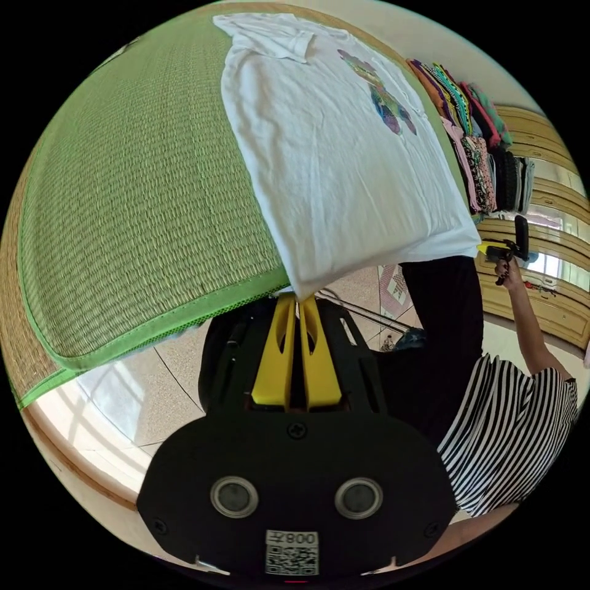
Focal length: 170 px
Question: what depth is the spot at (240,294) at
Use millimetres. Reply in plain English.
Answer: About 141 millimeters.

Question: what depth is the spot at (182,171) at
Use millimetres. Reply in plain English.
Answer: About 101 millimeters.

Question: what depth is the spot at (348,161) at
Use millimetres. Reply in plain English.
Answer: About 163 millimeters.

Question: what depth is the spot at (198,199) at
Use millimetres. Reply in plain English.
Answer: About 112 millimeters.

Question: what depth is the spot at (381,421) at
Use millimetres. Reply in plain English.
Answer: About 47 millimeters.

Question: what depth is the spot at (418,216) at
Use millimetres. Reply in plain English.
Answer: About 242 millimeters.

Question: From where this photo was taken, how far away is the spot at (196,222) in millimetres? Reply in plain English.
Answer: I'd say 116 millimeters.

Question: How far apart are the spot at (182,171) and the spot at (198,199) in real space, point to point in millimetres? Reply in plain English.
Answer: They're about 33 millimeters apart.

